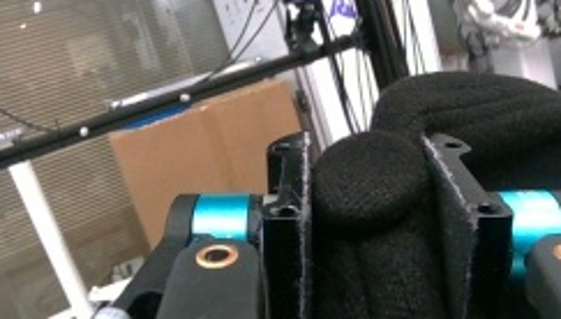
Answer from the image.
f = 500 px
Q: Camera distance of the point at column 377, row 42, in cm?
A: 147.8 centimetres or so.
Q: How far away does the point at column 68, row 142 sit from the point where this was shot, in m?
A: Approximately 1.165 metres.
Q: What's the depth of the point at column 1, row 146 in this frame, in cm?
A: 115.0 centimetres, roughly.
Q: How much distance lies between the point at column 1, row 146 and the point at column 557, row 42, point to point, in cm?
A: About 338.1 centimetres apart.
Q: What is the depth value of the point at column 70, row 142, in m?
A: Roughly 1.168 metres from the viewpoint.
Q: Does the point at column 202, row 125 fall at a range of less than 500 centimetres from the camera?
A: Yep
